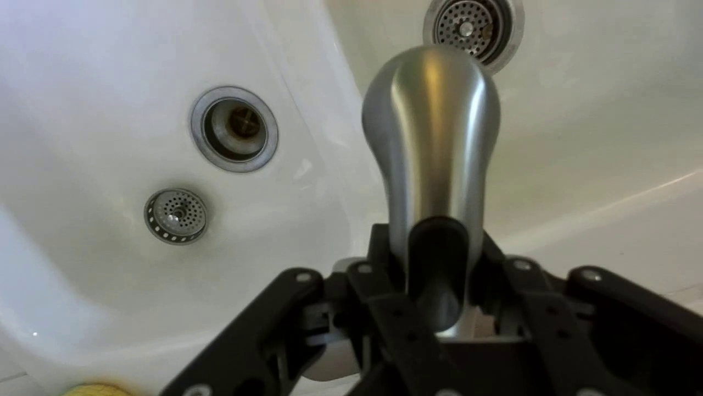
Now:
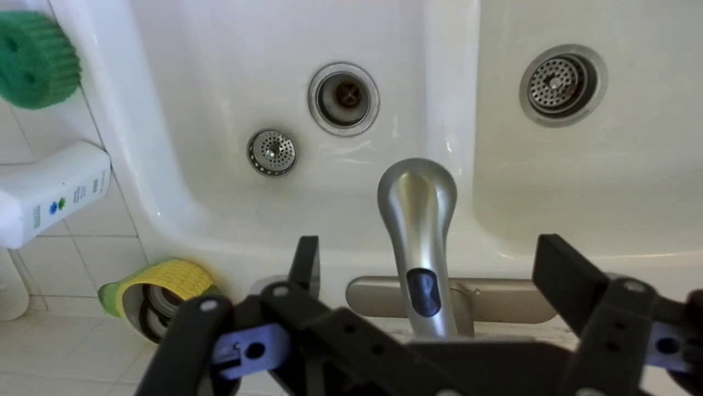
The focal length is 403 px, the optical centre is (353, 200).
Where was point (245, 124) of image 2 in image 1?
[139, 193]
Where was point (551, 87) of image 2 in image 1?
[465, 35]
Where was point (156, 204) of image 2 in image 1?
[32, 327]
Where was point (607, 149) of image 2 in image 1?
[554, 84]
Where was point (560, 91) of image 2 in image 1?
[476, 37]
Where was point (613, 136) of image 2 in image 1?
[554, 68]
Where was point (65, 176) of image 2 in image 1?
out of view
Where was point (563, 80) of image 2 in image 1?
[475, 22]
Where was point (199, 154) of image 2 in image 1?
[91, 246]
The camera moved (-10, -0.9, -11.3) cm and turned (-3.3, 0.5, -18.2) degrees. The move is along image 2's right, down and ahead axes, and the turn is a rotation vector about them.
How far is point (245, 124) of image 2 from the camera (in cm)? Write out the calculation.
Match in image 1: (139, 193)
Lens distortion: small
Without the rotation = (139, 193) rotated by (3.3, -0.5, 18.2) degrees = (150, 102)
Parallax in x = 150 - 245 = -95 px
Pixels from centre = 150 - 353 = -203 px
Depth = (focal length * move right - pixels from centre * move ahead) / parallax = (403 * (-10) - (-203) * (-11.3)) / (-95) = (-4030 - 2293.9) / (-95) = -6323.9 / (-95) = 66.6 cm
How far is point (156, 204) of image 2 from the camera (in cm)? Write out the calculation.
Match in image 1: (32, 327)
Lens distortion: small
Without the rotation = (32, 327) rotated by (3.3, -0.5, 18.2) degrees = (9, 197)
Parallax in x = 9 - 156 = -147 px
Pixels from centre = 9 - 353 = -344 px
Depth = (focal length * move right - pixels from centre * move ahead) / parallax = (403 * (-10) - (-344) * (-11.3)) / (-147) = (-4030 - 3887.2) / (-147) = -7917.2 / (-147) = 53.9 cm
